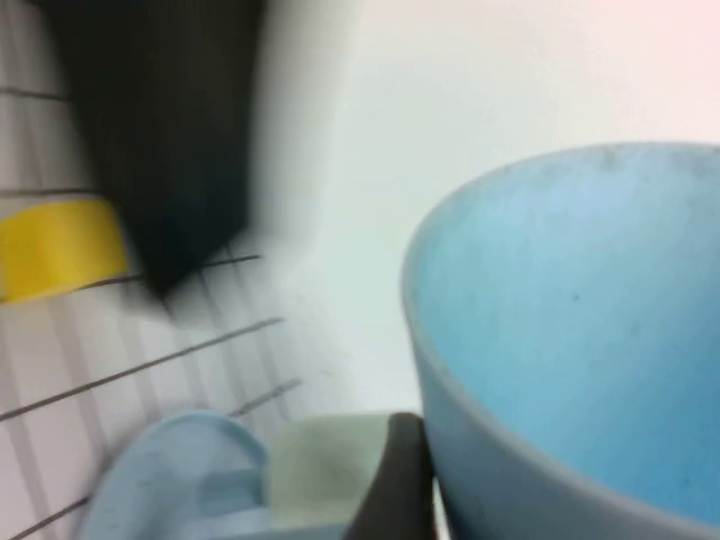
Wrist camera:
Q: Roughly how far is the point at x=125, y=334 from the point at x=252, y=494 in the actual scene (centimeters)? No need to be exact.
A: 13 cm
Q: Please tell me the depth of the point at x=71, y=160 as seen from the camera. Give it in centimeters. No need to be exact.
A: 35 cm
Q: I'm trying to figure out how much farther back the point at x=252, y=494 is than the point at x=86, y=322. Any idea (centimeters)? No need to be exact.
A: 7 cm
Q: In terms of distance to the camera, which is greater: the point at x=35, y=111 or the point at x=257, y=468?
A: the point at x=257, y=468
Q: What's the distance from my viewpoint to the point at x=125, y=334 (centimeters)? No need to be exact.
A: 35 cm
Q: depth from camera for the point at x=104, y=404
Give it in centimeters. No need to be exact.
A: 32 cm
